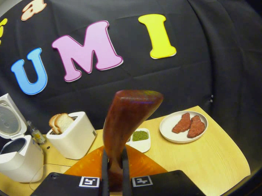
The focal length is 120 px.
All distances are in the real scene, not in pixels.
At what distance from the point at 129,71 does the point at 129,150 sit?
0.541 meters

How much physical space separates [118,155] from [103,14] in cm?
71.9

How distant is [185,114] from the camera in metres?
0.505

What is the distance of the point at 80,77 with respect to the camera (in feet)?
2.004

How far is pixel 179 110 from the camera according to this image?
2.367 ft

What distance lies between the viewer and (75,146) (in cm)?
38.6

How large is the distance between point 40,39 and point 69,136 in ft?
2.300

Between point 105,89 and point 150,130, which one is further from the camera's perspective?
point 105,89

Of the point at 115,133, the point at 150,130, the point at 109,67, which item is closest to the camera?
the point at 115,133

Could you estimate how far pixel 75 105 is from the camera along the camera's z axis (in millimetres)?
672

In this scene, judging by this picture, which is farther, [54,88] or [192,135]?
[54,88]

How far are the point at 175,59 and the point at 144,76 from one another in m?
0.216

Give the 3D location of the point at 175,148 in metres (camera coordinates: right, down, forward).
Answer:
(0.165, 0.203, 0.361)

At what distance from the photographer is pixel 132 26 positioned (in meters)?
0.527

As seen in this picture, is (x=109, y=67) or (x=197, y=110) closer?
(x=197, y=110)

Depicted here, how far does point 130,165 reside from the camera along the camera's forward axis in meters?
0.094

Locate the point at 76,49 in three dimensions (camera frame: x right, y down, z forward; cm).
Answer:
(-28.7, -30.4, 54.6)

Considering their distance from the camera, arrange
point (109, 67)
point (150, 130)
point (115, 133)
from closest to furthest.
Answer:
point (115, 133) < point (150, 130) < point (109, 67)

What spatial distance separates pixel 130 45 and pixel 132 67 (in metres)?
0.138

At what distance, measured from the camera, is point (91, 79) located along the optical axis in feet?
2.032

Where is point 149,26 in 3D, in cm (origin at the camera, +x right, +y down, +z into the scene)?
(11.7, -44.1, 53.0)

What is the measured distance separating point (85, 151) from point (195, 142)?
434mm

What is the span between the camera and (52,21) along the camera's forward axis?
459mm
